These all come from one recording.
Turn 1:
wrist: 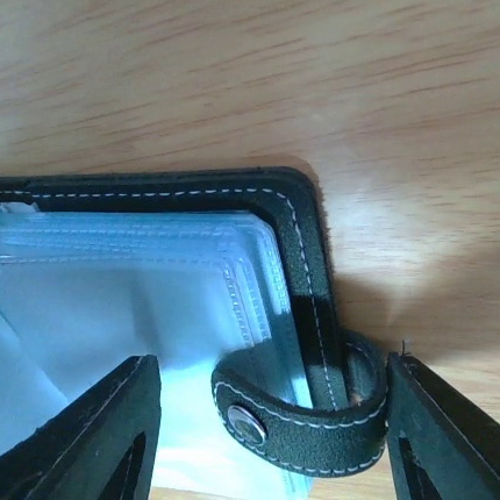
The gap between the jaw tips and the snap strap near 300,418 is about 14mm.
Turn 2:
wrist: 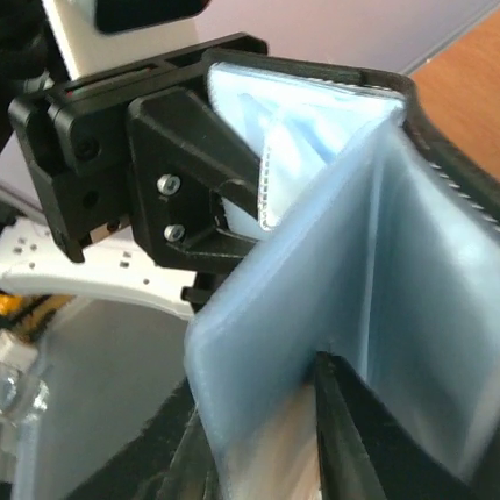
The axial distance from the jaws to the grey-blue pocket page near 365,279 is 19mm.
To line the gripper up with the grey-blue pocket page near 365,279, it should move 22mm to the right and 12mm up.
